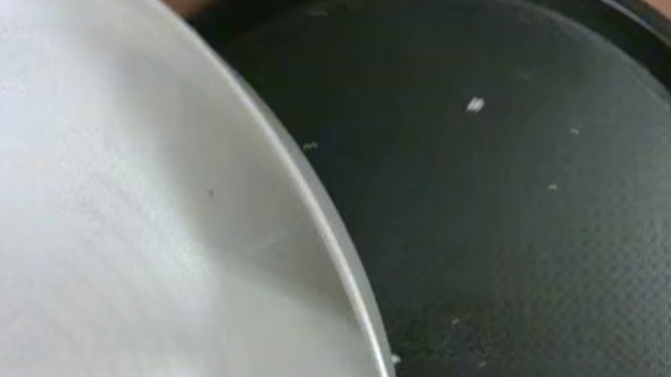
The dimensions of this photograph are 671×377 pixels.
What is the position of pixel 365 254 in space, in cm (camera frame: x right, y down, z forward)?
(1.5, 3.2, 28.5)

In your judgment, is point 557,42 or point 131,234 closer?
point 131,234

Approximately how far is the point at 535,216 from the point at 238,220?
19.2 centimetres

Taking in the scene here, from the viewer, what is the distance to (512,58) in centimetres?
27.9

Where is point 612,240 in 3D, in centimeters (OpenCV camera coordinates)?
(13.4, 2.5, 27.0)

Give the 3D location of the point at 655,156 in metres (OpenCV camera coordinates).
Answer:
(0.154, -0.016, 0.268)

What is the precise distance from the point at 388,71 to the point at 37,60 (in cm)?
18.0

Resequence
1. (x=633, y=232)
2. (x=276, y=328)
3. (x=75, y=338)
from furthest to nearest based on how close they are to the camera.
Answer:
(x=633, y=232) → (x=75, y=338) → (x=276, y=328)

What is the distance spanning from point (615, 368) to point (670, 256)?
0.061 metres

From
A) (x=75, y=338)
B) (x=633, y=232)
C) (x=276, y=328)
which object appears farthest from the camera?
(x=633, y=232)

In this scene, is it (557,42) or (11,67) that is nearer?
(11,67)

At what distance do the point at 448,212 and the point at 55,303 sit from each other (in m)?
0.181

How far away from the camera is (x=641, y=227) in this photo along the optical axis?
0.878ft

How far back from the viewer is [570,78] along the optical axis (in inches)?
10.82

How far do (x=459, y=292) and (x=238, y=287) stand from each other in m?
0.174

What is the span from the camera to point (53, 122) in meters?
0.138

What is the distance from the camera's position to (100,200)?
139 mm

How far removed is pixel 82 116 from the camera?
0.135 meters

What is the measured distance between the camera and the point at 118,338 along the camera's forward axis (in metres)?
0.144

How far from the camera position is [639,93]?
27.0 cm

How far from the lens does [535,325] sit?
0.273 metres

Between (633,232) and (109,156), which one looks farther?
(633,232)

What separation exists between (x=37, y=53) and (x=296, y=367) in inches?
3.38
